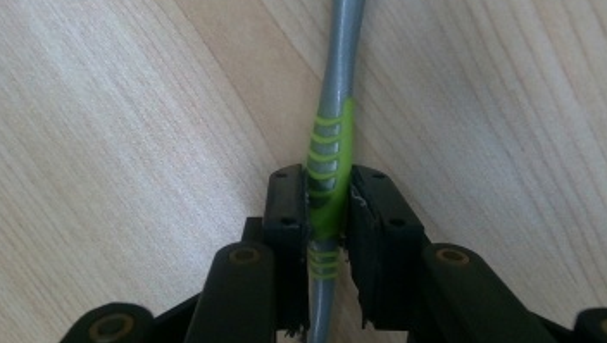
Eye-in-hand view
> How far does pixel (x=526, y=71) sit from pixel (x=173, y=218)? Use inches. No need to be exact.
4in
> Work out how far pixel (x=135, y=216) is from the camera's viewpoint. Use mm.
111mm
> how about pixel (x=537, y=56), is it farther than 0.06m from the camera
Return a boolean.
true
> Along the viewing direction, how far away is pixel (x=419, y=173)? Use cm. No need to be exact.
11cm
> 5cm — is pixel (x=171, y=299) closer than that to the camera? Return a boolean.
false
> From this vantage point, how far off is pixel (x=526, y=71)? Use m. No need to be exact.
0.11m
